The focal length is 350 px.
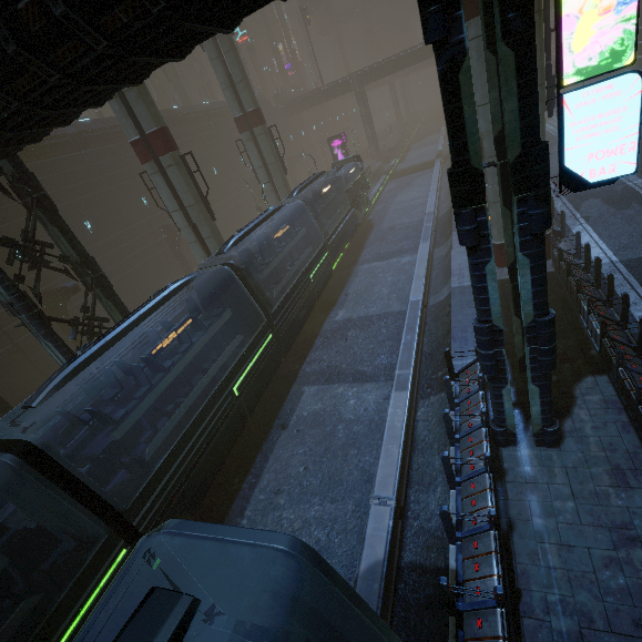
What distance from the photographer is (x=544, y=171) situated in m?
5.13

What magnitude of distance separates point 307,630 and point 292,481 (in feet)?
22.0

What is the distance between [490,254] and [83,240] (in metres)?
29.2

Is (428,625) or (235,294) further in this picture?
(235,294)

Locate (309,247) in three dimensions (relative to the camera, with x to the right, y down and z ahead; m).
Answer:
(-0.57, -4.03, 19.51)

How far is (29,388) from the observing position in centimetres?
2244

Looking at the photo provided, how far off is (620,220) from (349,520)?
56.0 feet

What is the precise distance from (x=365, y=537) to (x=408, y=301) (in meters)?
10.8

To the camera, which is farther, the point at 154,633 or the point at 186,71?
the point at 186,71

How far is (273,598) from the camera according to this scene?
4.38 meters

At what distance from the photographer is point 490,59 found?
21.5ft

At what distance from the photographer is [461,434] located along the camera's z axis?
28.8 ft

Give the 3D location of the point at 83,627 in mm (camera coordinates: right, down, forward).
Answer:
(-4768, 6171, 7357)

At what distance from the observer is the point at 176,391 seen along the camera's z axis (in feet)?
43.6

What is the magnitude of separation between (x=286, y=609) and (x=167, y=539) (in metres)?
1.74

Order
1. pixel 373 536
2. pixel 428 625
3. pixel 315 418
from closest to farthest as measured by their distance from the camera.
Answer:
pixel 428 625 < pixel 373 536 < pixel 315 418

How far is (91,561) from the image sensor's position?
760 cm

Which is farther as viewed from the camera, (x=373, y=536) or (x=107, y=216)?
(x=107, y=216)

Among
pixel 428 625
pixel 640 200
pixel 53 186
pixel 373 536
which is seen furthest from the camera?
pixel 53 186

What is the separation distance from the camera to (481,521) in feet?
21.3

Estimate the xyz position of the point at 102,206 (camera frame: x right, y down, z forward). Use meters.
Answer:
(-16.94, -8.90, 28.19)

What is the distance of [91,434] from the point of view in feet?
31.6

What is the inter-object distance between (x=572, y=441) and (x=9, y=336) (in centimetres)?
2800
